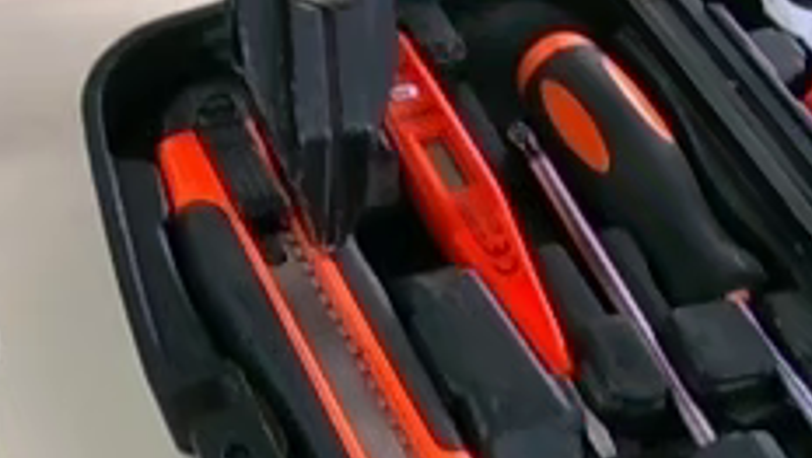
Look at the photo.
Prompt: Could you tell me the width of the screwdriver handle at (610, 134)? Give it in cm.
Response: I'd estimate 2.3cm.

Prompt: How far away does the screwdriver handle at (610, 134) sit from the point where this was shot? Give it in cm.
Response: The depth is 30.5cm.

